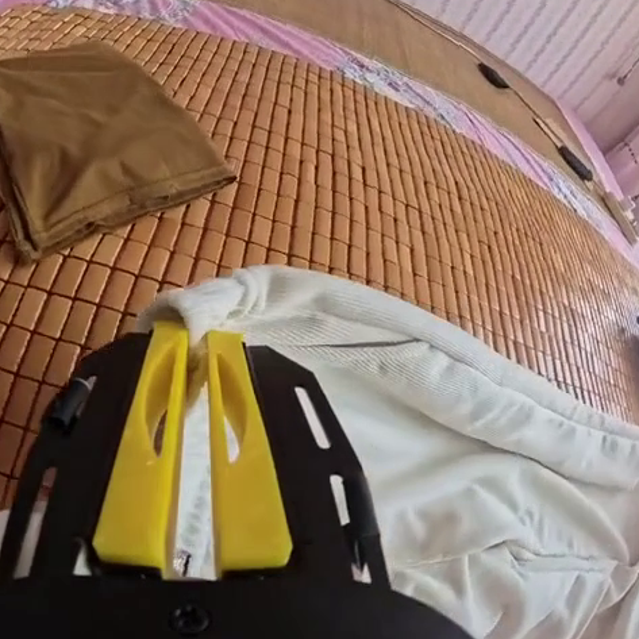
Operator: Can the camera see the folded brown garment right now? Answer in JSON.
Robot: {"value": true}
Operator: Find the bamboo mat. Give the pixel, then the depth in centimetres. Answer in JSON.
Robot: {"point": [308, 172], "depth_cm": 49.6}
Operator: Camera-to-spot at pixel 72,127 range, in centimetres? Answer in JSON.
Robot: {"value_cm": 31.6}
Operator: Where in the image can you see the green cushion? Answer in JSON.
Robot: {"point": null}
